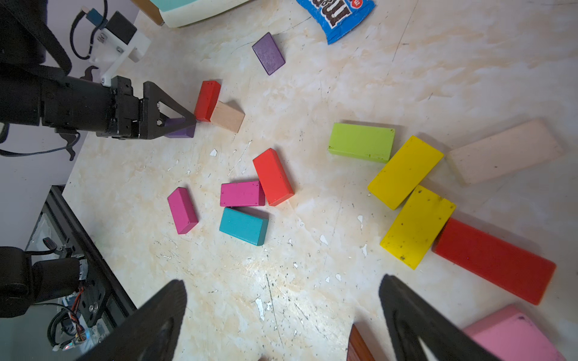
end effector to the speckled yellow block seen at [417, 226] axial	3 in.
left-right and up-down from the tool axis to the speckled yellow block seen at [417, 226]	Right: 4 in and down: 1 in.
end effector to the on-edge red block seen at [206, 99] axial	11 in.
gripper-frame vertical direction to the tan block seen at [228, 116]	Up.
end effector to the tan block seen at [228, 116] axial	9 in.
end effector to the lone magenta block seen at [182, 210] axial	7 in.
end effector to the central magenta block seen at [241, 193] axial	6 in.
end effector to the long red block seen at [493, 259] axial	2 in.
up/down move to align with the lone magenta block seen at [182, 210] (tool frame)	Down: 4 in.
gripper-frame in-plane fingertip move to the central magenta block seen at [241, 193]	Left: 2 in and down: 2 in.
